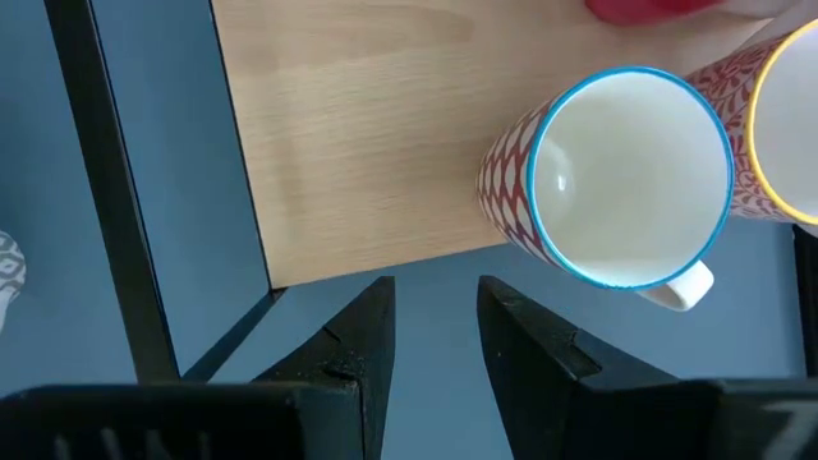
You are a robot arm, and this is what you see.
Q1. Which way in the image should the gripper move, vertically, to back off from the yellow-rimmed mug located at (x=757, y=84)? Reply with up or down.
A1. down

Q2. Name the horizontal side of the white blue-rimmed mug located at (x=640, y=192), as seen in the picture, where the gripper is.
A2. left

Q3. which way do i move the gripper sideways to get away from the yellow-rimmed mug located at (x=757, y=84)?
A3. left

